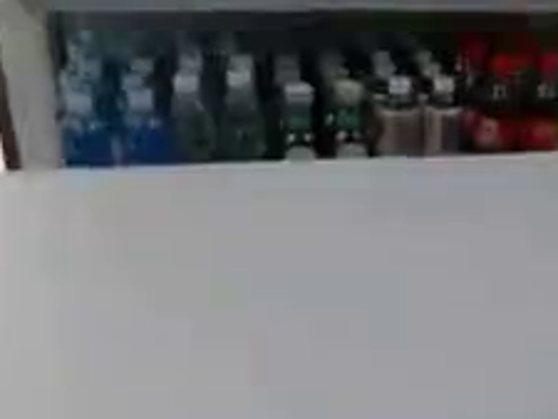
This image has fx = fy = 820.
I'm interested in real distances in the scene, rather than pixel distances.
distance the spot at pixel (152, 16) to the spot at pixel (276, 90): 248 millimeters.
the spot at pixel (457, 162) ↔ the spot at pixel (73, 407) distance: 248 millimeters.
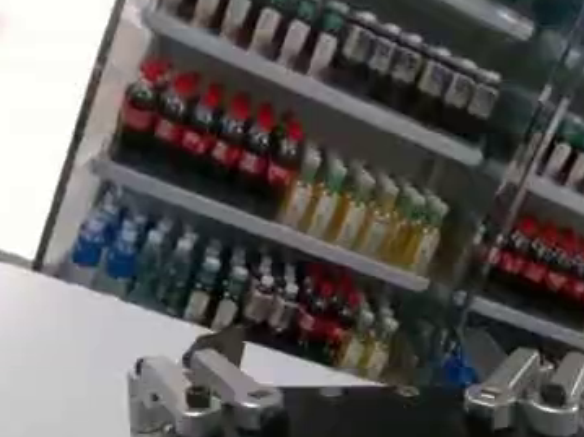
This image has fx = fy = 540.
distance the spot at pixel (139, 179) to the spot at pixel (470, 26): 968 millimeters.
the spot at pixel (132, 259) ↔ the spot at pixel (456, 208) distance: 830 millimeters.
